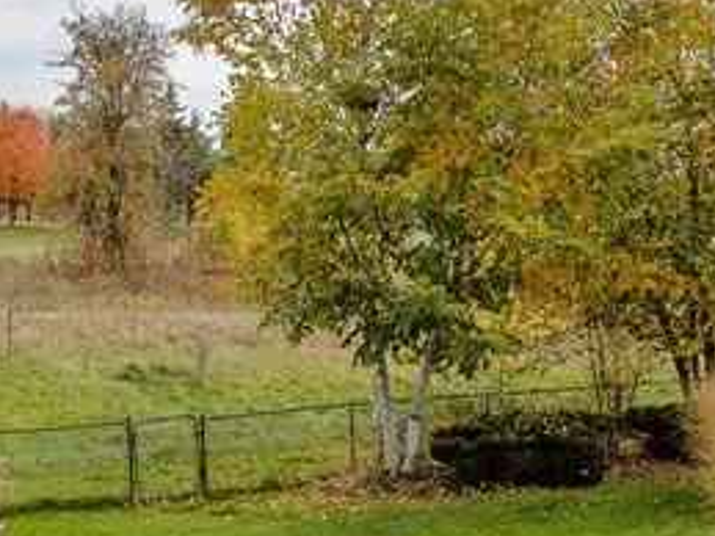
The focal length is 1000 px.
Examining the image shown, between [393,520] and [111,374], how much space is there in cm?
1016

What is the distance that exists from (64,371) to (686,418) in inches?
460

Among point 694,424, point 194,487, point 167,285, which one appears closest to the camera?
point 694,424

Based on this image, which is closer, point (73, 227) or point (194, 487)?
point (194, 487)

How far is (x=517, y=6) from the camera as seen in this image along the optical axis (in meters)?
11.7

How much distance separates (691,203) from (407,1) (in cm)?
417

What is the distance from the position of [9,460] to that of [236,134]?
5440mm

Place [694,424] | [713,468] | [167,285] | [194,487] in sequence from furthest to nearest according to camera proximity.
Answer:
[167,285] > [194,487] > [694,424] > [713,468]

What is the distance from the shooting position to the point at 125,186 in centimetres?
2652

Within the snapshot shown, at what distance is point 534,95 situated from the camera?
1184 cm

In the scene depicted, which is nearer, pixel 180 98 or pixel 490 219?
pixel 490 219

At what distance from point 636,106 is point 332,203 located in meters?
3.51

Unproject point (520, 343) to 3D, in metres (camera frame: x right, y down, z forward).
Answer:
(1.82, 0.89, 12.25)

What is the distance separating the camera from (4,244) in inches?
1448

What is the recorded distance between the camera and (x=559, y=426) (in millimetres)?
12308

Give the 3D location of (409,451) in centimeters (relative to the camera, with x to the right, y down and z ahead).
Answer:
(57, 221, 1233)

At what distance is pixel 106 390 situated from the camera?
709 inches

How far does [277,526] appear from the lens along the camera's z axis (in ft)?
32.7

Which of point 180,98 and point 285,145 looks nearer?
point 285,145

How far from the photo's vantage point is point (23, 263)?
2975 cm

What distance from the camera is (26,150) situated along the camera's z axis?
45.7 m

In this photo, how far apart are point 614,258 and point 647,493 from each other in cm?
264

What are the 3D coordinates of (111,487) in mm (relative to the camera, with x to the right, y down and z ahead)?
(-3060, 2741, 12095)
